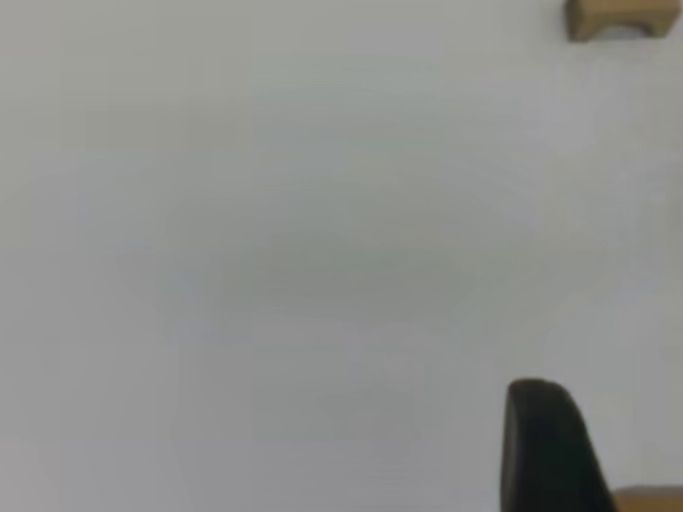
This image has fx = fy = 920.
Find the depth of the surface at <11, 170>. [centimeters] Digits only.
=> 55.2
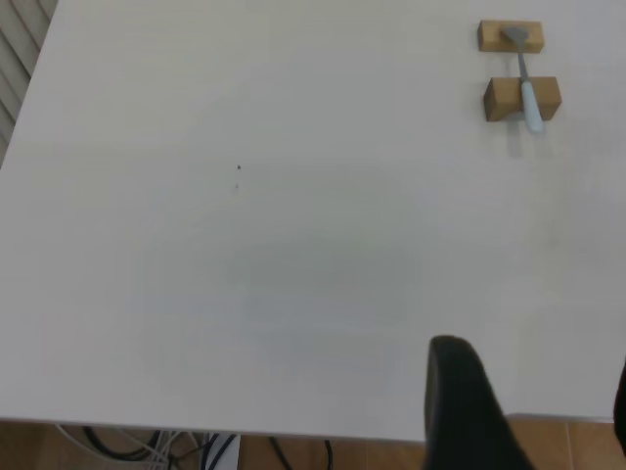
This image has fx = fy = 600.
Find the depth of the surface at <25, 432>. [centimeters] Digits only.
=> 131.3
